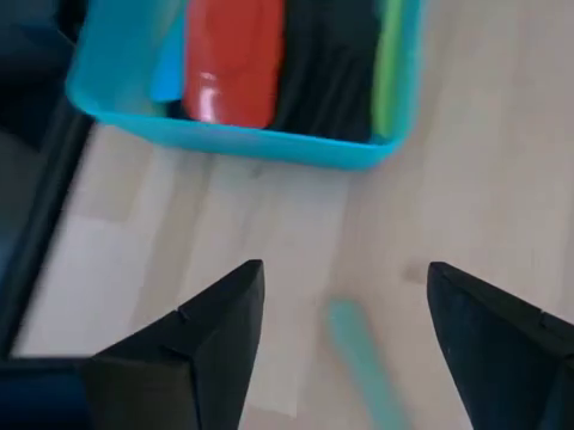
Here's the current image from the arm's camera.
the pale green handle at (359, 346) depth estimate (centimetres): 23.7
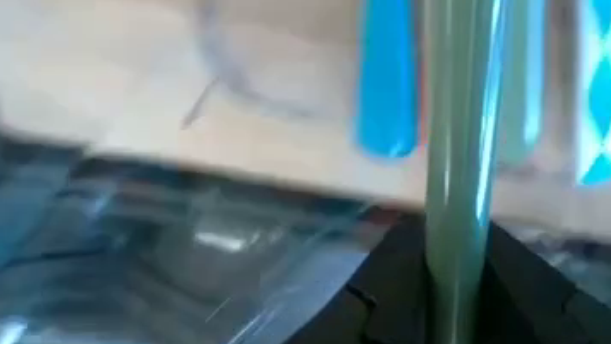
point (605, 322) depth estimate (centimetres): 6.1
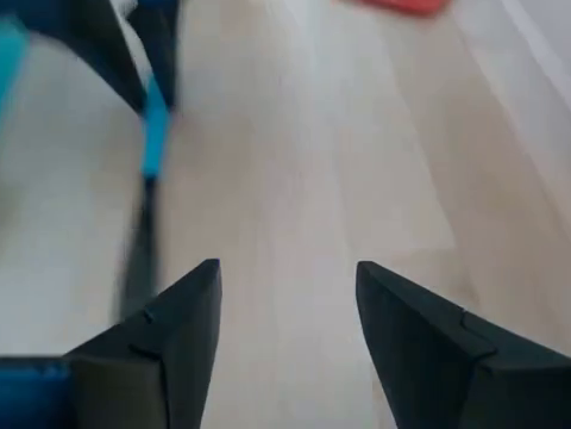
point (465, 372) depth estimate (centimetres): 6.3
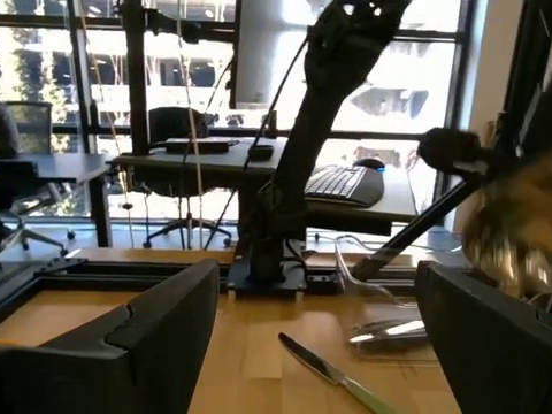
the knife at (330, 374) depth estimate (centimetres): 42.7
